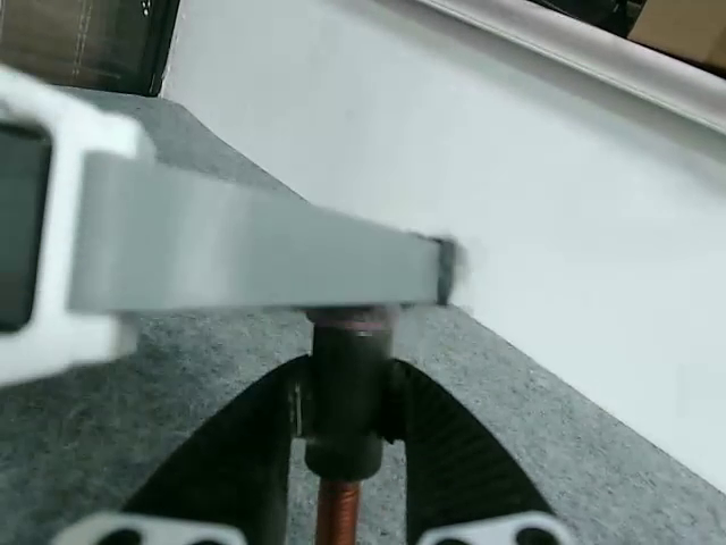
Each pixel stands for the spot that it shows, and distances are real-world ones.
Operator: how far is it point (158, 253) to point (619, 478)
Robot: ~39.1 centimeters
Operator: is point (180, 73) nearer to camera compared to point (511, 39)
Robot: No
Operator: Say whether point (158, 253) is located less than 5 centimeters from the camera that shot this.
Robot: No
Operator: Please tell me the depth of point (619, 478) as seen from the camera.
Robot: 37.5 centimeters, roughly.
Operator: For this image, is point (77, 49) less than 30 centimeters away from the camera?
Robot: No
